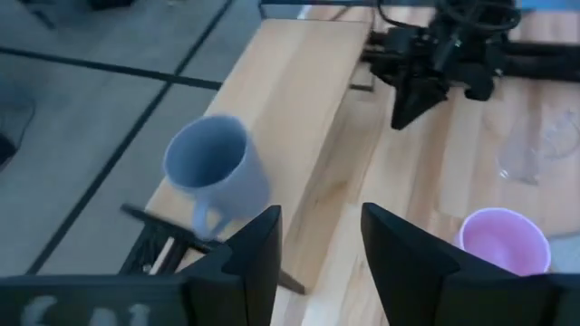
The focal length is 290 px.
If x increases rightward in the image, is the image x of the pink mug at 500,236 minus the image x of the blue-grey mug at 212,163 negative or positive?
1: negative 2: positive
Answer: 2
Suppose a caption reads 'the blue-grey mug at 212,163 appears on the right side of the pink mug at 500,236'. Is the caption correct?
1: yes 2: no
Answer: 2
